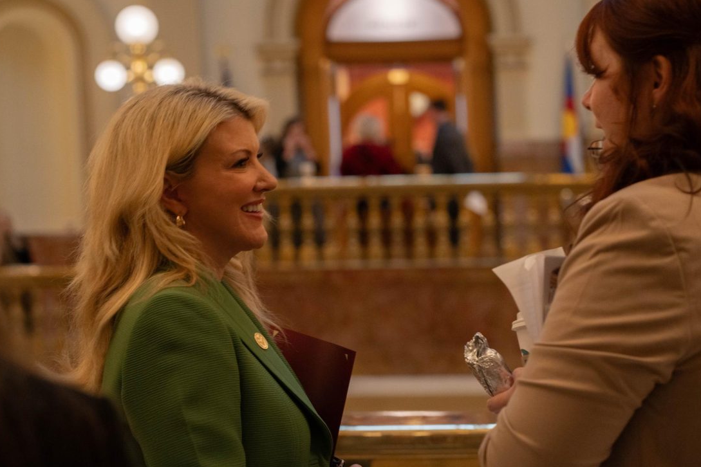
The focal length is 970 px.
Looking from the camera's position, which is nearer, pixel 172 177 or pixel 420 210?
pixel 172 177

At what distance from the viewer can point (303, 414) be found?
6.52ft

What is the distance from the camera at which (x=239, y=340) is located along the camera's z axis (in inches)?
76.6

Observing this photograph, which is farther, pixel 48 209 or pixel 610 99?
pixel 48 209

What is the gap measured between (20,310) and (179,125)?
7401 millimetres

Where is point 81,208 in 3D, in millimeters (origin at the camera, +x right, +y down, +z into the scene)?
(-3555, -336, 12794)

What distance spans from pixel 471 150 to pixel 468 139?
19 cm

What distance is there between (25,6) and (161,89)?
38.0 ft

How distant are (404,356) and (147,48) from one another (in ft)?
18.3

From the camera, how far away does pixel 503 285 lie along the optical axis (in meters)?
8.60

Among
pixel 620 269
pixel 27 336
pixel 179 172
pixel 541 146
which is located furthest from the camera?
pixel 541 146

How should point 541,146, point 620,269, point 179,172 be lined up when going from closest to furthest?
point 620,269 → point 179,172 → point 541,146

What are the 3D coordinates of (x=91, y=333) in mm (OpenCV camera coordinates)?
(-551, 213, 2063)

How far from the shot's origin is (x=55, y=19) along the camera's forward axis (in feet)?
41.9

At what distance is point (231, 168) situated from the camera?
7.24 ft

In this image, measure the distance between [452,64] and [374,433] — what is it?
42.6ft

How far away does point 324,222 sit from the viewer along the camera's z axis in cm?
904

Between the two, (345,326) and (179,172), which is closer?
(179,172)

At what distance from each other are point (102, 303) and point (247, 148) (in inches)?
18.8

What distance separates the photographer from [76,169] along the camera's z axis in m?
13.2

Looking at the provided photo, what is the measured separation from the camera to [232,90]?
7.46 feet

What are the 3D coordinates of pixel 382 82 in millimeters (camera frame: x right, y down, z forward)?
(524, -2471, 15832)

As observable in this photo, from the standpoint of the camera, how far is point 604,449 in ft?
4.60
